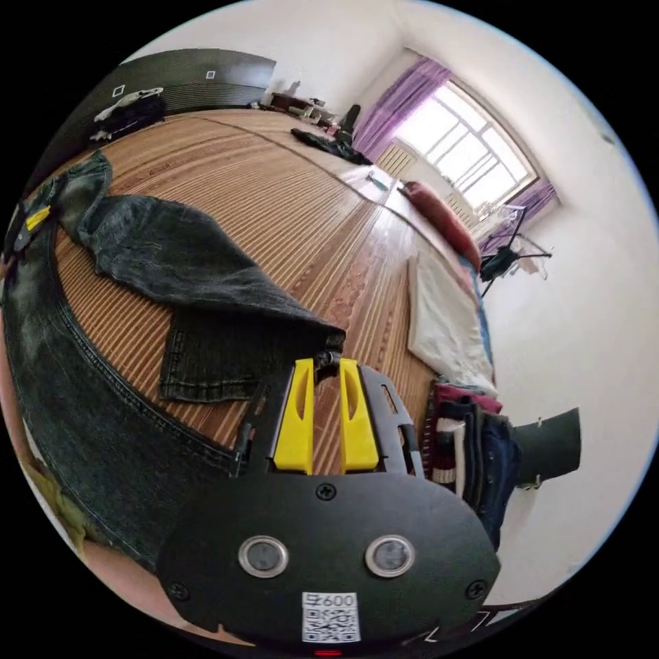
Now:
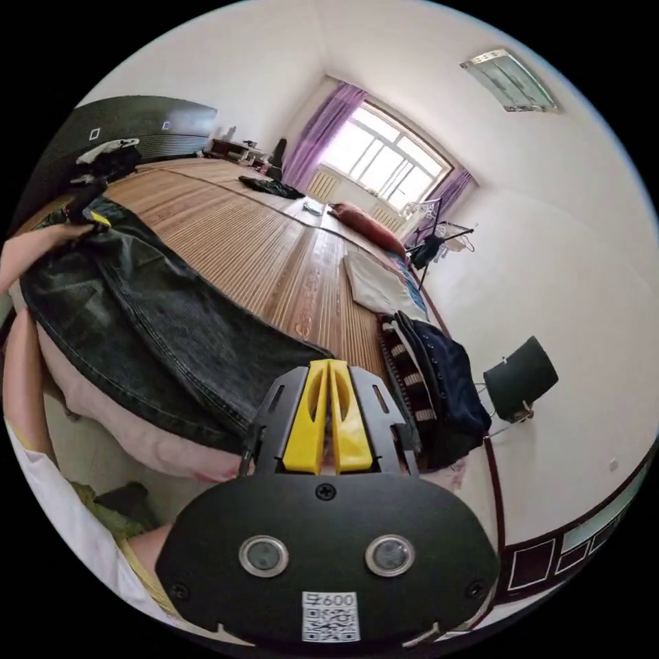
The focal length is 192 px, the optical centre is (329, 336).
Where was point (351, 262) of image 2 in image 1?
[419, 271]
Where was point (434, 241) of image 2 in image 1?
[507, 254]
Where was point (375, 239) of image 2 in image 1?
[450, 237]
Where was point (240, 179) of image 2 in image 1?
[292, 132]
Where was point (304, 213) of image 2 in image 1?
[367, 183]
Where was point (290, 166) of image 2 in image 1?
[362, 134]
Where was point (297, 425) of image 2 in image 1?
moved
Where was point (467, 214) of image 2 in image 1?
[544, 233]
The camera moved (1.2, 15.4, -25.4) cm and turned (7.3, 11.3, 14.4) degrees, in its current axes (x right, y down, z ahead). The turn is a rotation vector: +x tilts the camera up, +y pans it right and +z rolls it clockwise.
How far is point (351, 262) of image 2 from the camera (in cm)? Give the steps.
Match in image 1: (419, 271)
Lens distortion: too large to triangulate
Depth ~ 83.5 cm
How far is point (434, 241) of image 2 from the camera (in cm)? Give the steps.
Match in image 1: (507, 254)
Lens distortion: too large to triangulate
Depth ~ 253.9 cm
